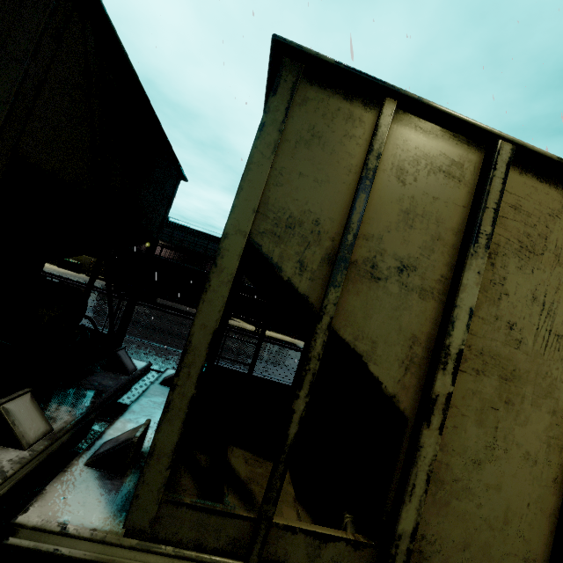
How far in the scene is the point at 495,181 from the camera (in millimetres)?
1777

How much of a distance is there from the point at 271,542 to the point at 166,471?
2.34 feet

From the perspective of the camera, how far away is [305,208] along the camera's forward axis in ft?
5.53

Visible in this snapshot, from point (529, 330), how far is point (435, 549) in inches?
58.5

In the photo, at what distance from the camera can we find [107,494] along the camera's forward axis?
1702 millimetres

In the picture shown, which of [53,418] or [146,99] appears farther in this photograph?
[146,99]

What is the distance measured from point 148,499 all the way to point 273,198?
5.82ft

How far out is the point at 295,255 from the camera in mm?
1663

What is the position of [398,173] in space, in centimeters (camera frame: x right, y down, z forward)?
(74, -68, 178)

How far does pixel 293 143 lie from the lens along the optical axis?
169 centimetres

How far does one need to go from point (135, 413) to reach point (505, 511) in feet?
9.76

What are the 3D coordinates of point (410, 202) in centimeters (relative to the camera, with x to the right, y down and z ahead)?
(81, -50, 178)

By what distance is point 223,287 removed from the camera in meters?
1.59

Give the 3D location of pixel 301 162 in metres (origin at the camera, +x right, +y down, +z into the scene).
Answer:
(0.12, -0.72, 1.69)

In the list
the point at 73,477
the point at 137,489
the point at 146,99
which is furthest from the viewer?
the point at 146,99

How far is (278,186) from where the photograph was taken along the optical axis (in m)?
1.67

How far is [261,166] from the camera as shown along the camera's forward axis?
1645 millimetres

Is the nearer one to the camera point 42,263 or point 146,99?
point 146,99

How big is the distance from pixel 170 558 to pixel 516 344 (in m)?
2.40

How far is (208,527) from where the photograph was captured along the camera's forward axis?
153cm

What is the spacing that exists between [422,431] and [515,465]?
0.76m

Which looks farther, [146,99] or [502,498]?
[146,99]

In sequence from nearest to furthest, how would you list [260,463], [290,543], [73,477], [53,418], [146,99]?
1. [290,543]
2. [73,477]
3. [260,463]
4. [53,418]
5. [146,99]
